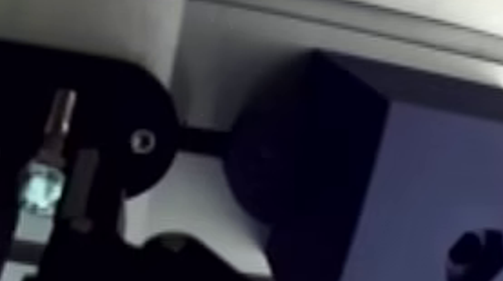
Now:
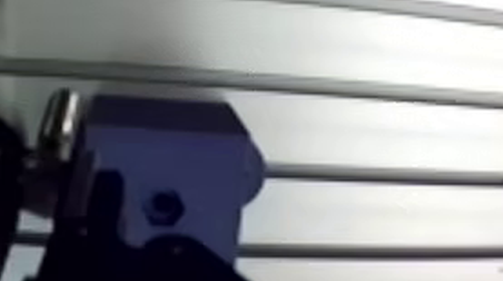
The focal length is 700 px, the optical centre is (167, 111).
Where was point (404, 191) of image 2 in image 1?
out of view
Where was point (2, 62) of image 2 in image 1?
out of view
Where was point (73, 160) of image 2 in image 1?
moved
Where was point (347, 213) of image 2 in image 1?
out of view
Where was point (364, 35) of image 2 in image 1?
out of view
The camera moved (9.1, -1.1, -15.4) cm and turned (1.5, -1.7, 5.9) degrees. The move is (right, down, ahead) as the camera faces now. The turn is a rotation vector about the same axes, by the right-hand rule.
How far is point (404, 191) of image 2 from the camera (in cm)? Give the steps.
Same point in image 1: out of view, so can't triangulate
Estimated depth ≈ 39.9 cm
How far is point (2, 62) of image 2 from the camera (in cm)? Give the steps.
Same point in image 1: out of view, so can't triangulate
Estimated depth ≈ 38.2 cm
